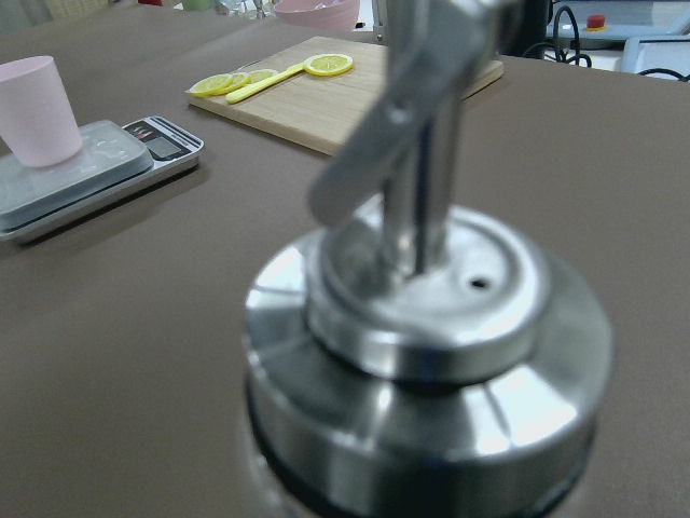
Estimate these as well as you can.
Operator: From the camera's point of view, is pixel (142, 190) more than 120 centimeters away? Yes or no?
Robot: No
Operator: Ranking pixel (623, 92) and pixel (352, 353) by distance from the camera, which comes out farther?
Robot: Pixel (623, 92)
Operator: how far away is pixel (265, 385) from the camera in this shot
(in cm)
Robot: 12.8 centimeters
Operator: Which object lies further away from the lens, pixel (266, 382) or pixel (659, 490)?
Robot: Pixel (659, 490)
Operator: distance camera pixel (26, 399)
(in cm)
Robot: 29.5 centimeters
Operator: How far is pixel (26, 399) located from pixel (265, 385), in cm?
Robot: 24.3 centimeters
